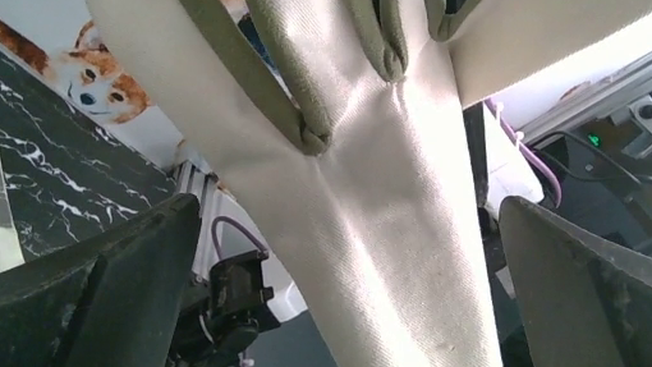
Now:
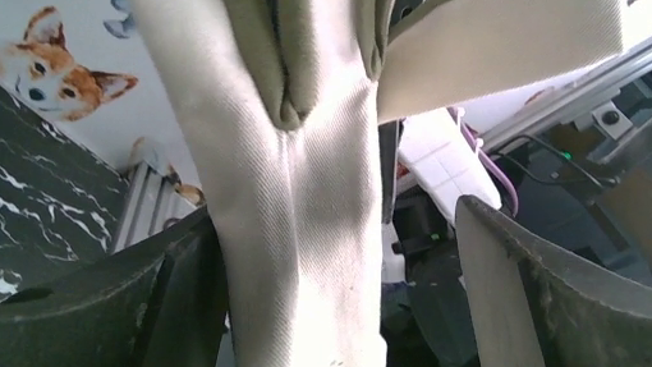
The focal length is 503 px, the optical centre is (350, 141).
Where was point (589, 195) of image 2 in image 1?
[628, 191]
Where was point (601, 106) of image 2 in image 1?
[638, 100]
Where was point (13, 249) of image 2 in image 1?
hidden
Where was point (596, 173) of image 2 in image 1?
[634, 169]
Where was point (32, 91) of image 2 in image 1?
[83, 96]
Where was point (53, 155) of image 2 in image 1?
[106, 158]
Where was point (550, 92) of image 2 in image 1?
[586, 87]
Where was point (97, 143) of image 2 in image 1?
[145, 144]
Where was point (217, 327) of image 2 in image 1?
on the gripper
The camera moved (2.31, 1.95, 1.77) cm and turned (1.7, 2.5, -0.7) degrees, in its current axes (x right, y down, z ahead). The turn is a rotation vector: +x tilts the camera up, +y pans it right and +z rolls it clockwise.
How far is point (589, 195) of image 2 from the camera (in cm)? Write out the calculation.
Same point in image 1: (628, 191)
Lens distortion: small
With the camera's turn undone = (628, 191) rotated by (-1.7, -2.5, 0.7) degrees = (600, 208)
Disparity in y = 208 − 195 = 13 px
Pixels from centre = 208 − 141 = 67 px
Depth = (focal length × move down − pixels from centre × move ahead) / disparity = (503 × 1.95 − 67 × 1.77) / 13 = (980.85 − 118.59) / 13 = 862.26 / 13 = 66.3 cm
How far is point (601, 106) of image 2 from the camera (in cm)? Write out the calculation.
Same point in image 1: (638, 100)
Lens distortion: small
With the camera's turn undone = (638, 100) rotated by (-1.7, -2.5, 0.7) degrees = (609, 119)
Disparity in y = 119 − 106 = 13 px
Pixels from centre = 119 − 141 = -22 px
Depth = (focal length × move down − pixels from centre × move ahead) / disparity = (503 × 1.95 − (-22) × 1.77) / 13 = (980.85 − (-38.94)) / 13 = 1019.79 / 13 = 78.4 cm
